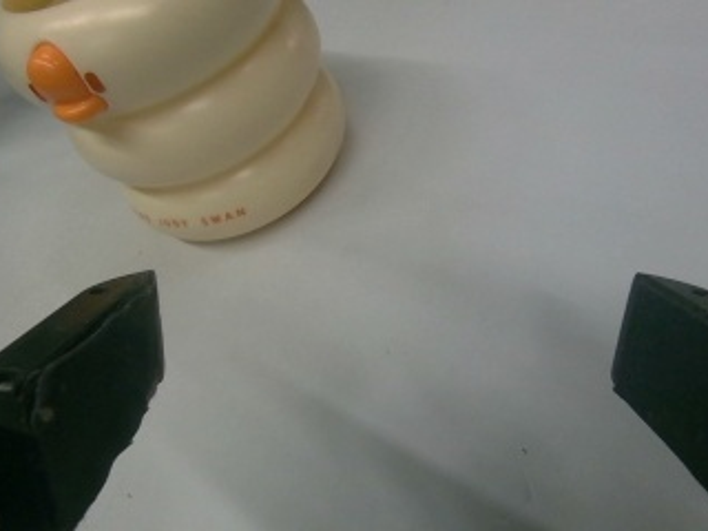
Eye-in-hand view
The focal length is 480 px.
more remote of the surface at (288, 184) and the surface at (255, 467)	the surface at (288, 184)
more remote of the surface at (704, 129) and the surface at (171, 266)	the surface at (171, 266)
the surface at (200, 328) camera range	17.8 centimetres
measured depth of the surface at (273, 259)	18.7 centimetres
the surface at (273, 138) range from camera	16.8 centimetres
